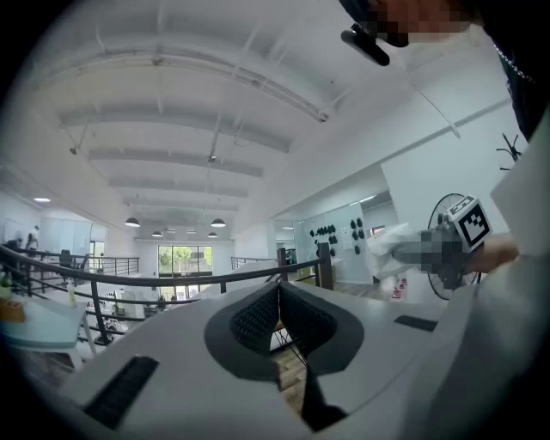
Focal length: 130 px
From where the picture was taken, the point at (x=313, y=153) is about 2288 millimeters away.
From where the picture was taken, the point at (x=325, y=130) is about 2011 millimeters away.
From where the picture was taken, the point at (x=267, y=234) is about 4361 millimeters away.
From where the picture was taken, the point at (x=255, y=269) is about 2848 millimeters away.
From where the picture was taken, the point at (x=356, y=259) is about 3269 millimeters away.
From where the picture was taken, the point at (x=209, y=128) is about 2025 millimeters away.
